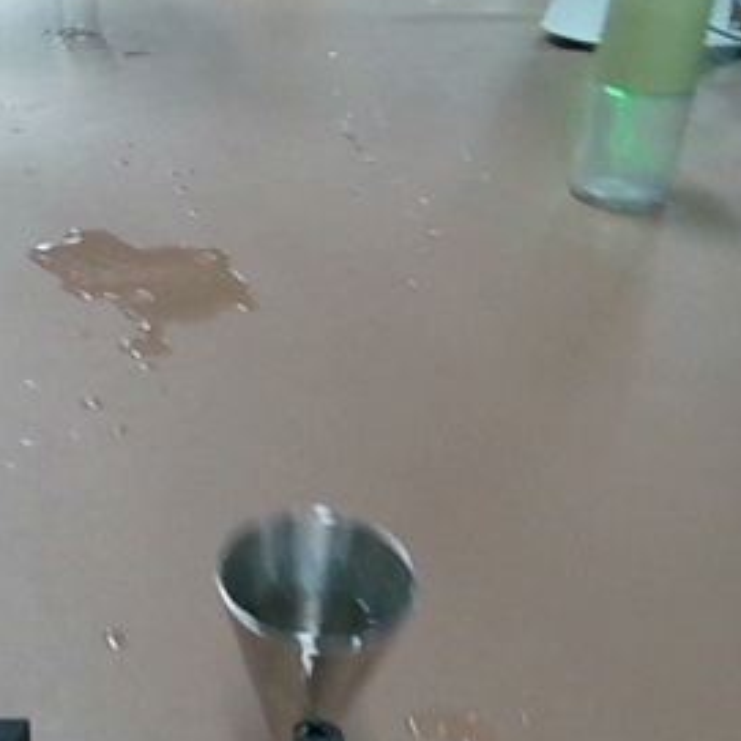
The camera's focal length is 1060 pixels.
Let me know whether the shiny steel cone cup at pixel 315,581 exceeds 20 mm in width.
Yes.

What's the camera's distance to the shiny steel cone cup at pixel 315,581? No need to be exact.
27 cm.

